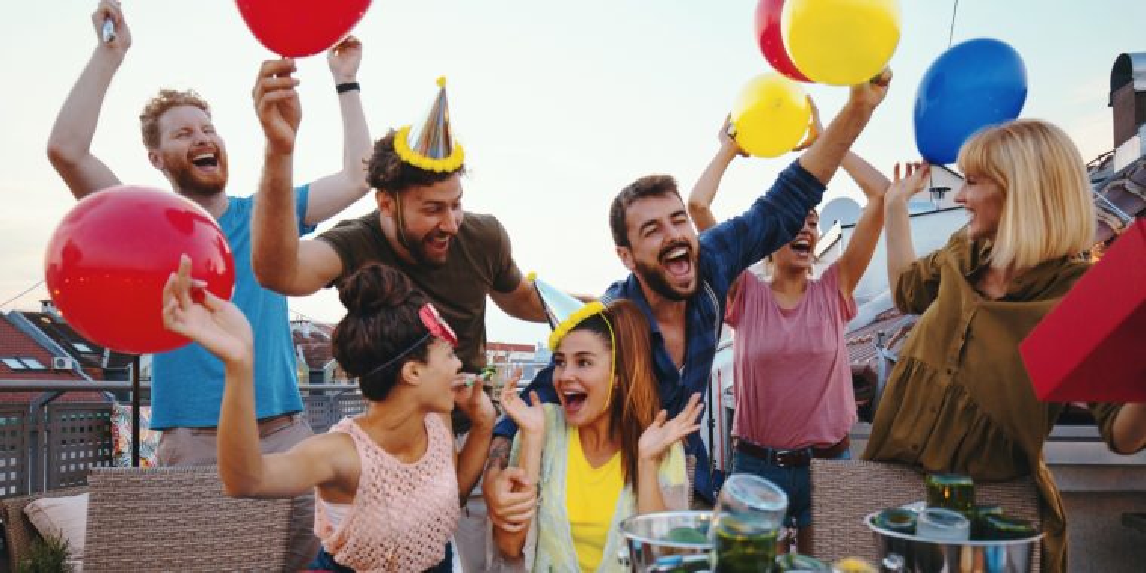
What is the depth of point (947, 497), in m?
1.209
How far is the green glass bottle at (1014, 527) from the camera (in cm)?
108.0
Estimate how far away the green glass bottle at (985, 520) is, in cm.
112.7
